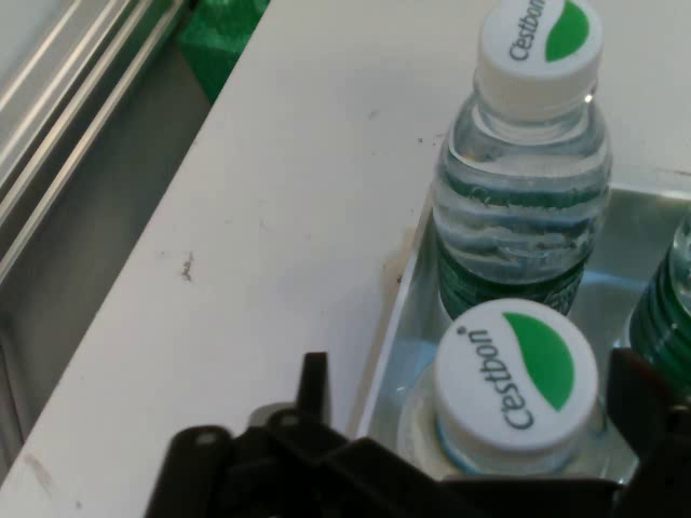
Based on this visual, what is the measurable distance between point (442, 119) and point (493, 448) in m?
0.298

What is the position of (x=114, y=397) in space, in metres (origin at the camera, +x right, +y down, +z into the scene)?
(-0.124, 0.075, 0.352)

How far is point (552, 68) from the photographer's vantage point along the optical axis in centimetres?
17.0

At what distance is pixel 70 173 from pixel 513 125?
0.420 metres

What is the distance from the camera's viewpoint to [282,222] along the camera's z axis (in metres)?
0.385

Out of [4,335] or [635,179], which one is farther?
[4,335]

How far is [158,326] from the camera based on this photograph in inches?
14.47

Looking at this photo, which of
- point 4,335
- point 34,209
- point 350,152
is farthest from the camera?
point 4,335

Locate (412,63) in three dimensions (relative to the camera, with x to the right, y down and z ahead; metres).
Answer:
(0.043, -0.127, 0.425)

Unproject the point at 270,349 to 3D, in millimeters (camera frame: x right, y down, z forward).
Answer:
(-41, 49, 350)

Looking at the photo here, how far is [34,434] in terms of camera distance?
35.1 cm

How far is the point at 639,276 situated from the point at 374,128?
0.176 m

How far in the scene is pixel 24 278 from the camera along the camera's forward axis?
23.72 inches

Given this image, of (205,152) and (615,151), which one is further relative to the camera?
(205,152)

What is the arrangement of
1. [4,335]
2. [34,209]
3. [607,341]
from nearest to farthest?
[607,341] → [34,209] → [4,335]

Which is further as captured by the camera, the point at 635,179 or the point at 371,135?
the point at 371,135

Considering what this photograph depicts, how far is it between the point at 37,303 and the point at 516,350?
0.594 m

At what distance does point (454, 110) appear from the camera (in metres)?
0.402

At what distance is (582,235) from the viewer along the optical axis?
22.2cm

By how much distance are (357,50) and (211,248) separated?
169 mm

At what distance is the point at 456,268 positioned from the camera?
9.78 inches

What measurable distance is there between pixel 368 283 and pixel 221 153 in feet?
0.444

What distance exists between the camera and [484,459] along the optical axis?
137 millimetres
